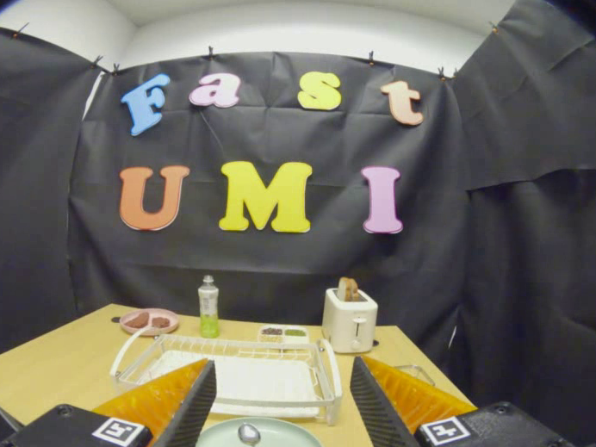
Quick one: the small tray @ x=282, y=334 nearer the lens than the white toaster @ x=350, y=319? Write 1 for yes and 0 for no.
0
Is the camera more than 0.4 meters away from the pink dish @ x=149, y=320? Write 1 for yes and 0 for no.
1
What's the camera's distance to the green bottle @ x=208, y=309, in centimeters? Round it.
74 centimeters
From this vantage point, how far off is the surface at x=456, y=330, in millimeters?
1011 millimeters
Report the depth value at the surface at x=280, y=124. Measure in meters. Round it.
1.08 meters
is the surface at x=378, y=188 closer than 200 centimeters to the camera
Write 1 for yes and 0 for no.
1
